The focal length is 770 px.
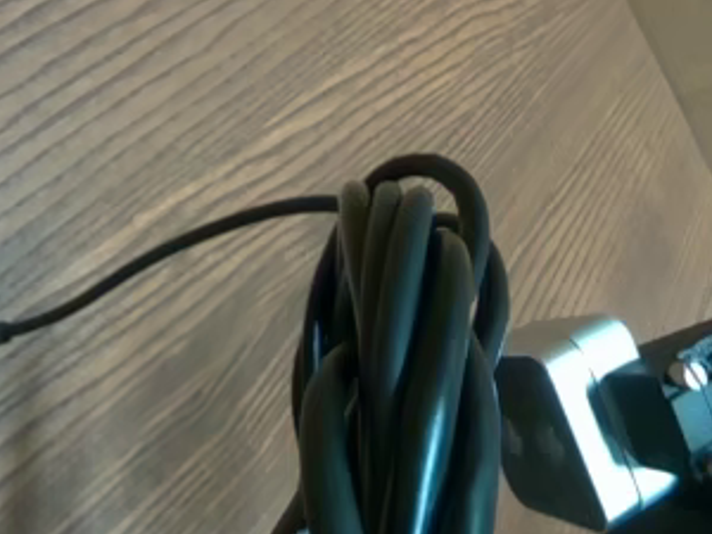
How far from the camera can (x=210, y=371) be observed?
0.338 meters

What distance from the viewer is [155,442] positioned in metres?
0.313

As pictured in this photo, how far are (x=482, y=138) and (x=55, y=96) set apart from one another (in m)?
0.295

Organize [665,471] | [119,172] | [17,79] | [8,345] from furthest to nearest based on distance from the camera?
[119,172] → [17,79] → [8,345] → [665,471]

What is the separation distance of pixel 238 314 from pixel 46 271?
8.7 centimetres

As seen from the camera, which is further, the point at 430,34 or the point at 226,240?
the point at 430,34

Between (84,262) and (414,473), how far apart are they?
0.854 ft

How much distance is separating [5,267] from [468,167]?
30.4cm

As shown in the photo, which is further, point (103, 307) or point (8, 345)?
point (103, 307)

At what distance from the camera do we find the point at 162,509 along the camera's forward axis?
0.309 metres

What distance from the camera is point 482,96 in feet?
1.765

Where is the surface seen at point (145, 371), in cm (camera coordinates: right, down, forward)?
(-8.4, 4.2, 31.8)

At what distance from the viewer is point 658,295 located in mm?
657

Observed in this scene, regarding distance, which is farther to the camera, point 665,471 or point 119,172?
point 119,172

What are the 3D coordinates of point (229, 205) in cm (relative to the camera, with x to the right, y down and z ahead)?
(-5.9, -2.9, 36.6)

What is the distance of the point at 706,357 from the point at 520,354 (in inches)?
1.48

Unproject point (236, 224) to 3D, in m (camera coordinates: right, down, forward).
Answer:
(-0.055, -0.020, 0.364)

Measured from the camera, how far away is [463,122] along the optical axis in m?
0.514

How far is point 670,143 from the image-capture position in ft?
2.477

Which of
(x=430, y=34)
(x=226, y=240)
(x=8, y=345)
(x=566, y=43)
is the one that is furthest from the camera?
(x=566, y=43)

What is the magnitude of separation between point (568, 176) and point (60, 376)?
42.4 centimetres

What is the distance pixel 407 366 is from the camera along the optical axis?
0.281 ft

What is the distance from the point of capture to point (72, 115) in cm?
32.2
